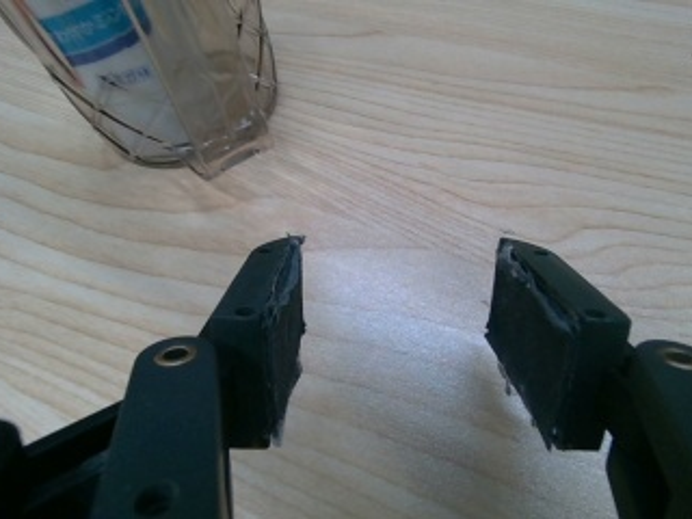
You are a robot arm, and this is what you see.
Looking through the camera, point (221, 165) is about 0.167 m away.
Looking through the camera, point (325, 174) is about 0.159 m away.
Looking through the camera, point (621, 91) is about 0.163 m away.
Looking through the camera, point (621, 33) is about 0.180 m away.
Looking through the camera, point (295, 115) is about 0.177 m away.
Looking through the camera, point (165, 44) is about 0.133 m away.
